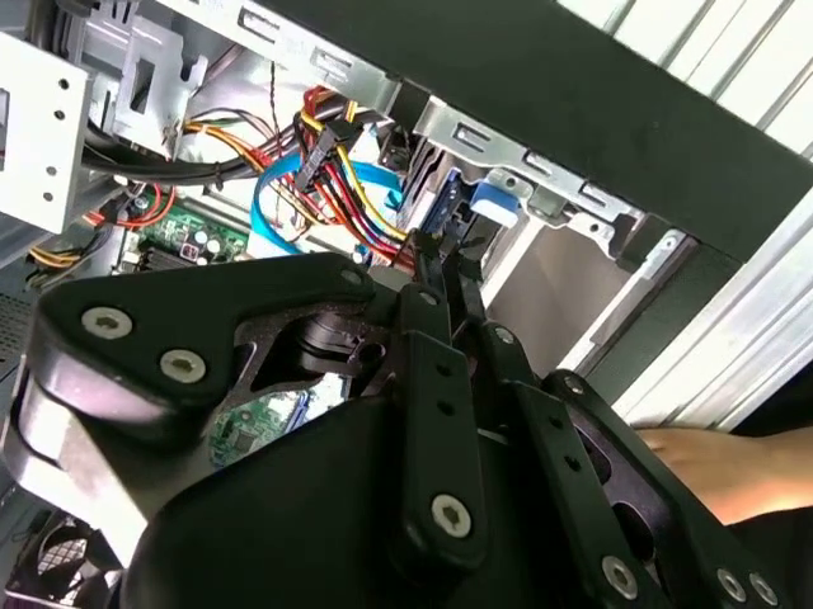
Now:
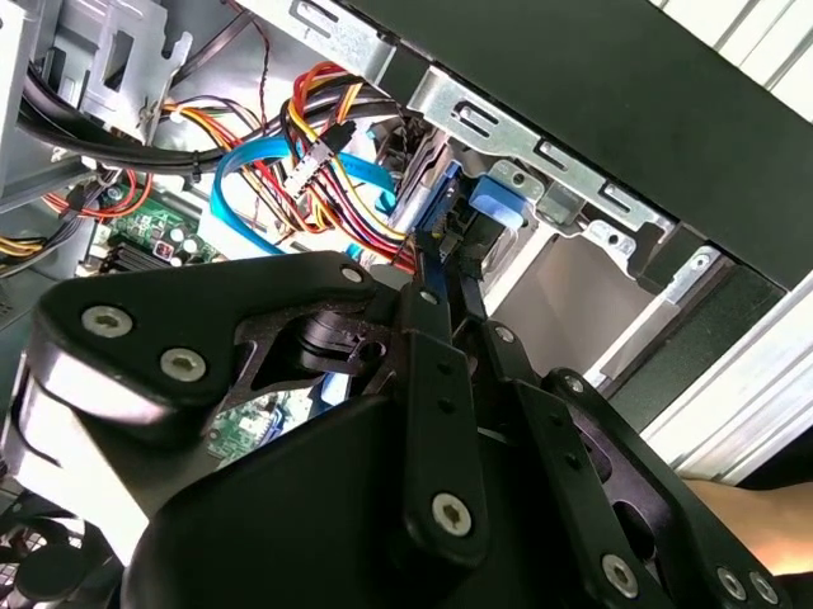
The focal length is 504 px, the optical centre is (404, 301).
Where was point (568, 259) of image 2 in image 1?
[560, 243]
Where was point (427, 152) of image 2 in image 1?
[428, 152]
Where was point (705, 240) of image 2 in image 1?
[671, 226]
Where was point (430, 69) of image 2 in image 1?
[430, 99]
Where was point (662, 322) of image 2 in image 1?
[640, 295]
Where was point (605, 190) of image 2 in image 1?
[584, 190]
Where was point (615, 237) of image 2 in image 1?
[596, 226]
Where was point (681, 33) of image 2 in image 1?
[638, 60]
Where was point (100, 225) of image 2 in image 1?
[130, 232]
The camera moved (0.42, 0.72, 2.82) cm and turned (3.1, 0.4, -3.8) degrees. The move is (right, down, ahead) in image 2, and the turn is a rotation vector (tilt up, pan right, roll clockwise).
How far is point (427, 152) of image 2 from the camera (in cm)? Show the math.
In image 1: (428, 152)
Lens distortion: small
Without the rotation = (428, 152) rotated by (-3.1, -0.4, 3.8) degrees = (433, 183)
Disparity in y = 183 - 152 = 31 px
Pixels from centre = 183 - 301 = -118 px
Depth = (focal length * move down - pixels from centre * move ahead) / disparity = (504 * 0.72 - (-118) * 2.82) / 31 = (362.88 - (-332.76)) / 31 = 695.64 / 31 = 22.4 cm
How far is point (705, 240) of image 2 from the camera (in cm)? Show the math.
In image 1: (671, 226)
Lens distortion: small
Without the rotation = (671, 226) rotated by (-3.1, -0.4, 3.8) degrees = (668, 271)
Disparity in x = 668 - 705 = -37 px
Pixels from centre = 668 - 404 = 264 px
Depth = (focal length * move right - pixels from centre * move ahead) / disparity = (504 * 0.42 - 264 * 2.82) / (-37) = (211.68 - 744.48) / (-37) = -532.8 / (-37) = 14.4 cm
